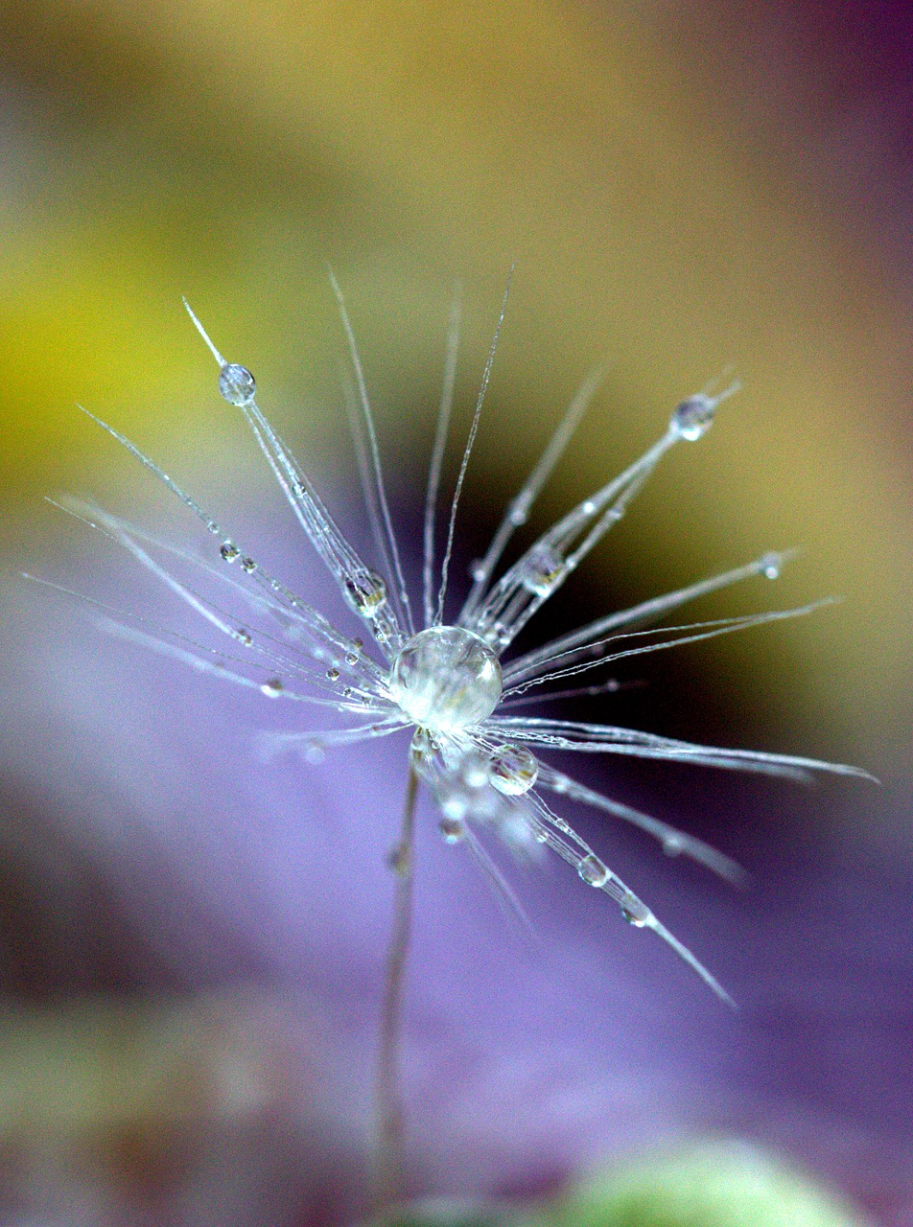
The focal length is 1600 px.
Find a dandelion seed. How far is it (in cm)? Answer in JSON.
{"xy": [456, 662], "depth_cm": 1.9}
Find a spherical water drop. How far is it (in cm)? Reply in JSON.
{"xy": [446, 679], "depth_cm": 1.9}
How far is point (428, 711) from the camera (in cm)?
1.9
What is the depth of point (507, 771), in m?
0.019
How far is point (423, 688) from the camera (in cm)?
1.9
